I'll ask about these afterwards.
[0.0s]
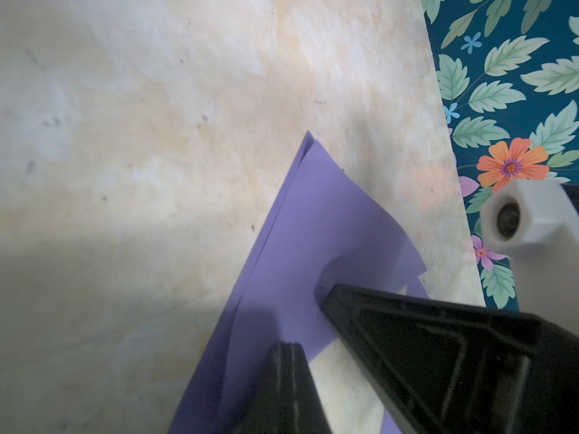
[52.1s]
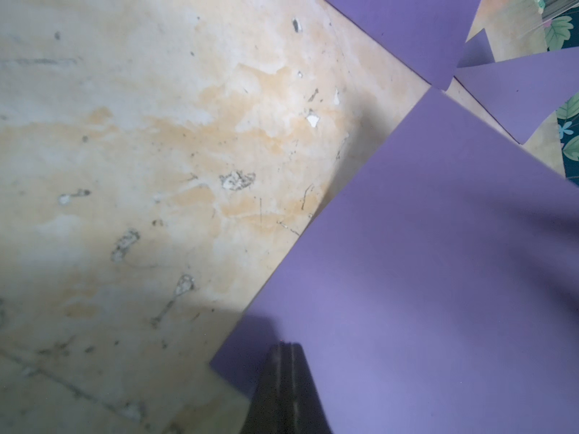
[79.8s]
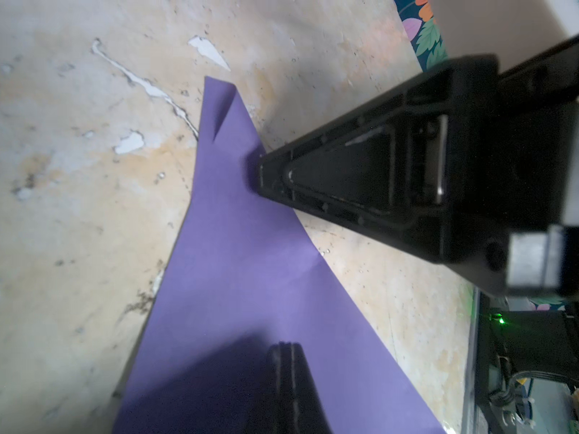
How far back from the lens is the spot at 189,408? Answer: 7.4 cm
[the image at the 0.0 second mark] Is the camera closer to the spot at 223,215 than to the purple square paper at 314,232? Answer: yes
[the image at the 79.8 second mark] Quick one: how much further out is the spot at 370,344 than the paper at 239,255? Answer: 3.9 cm
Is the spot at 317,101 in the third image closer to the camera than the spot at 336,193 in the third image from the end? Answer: no
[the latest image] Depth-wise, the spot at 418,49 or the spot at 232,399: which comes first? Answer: the spot at 232,399
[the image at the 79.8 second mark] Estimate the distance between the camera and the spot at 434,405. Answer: 17.0 cm
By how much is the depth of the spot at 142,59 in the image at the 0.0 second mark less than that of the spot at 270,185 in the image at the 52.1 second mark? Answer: 2.9 cm
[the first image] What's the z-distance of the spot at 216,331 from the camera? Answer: 8.1 cm
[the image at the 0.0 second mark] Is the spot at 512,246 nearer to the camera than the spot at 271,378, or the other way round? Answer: the spot at 271,378
